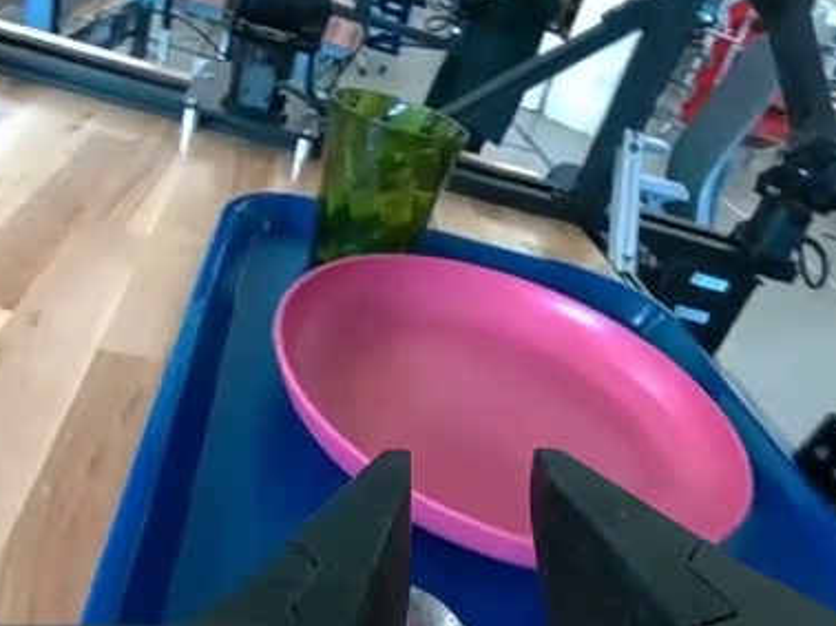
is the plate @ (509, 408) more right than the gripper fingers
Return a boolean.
True
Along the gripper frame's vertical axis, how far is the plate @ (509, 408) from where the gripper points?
Down: 11 centimeters
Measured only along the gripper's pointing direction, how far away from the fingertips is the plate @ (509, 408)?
28 centimeters
